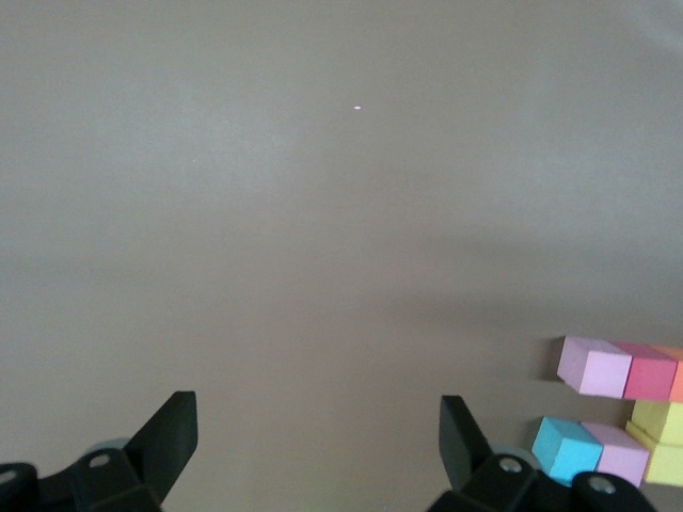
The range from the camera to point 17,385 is 24.7 inches.
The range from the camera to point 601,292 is 23.3 inches.
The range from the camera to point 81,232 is 23.1 inches.
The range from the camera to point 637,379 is 21.6 inches.
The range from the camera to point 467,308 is 23.5 inches.
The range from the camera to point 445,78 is 21.4 inches.
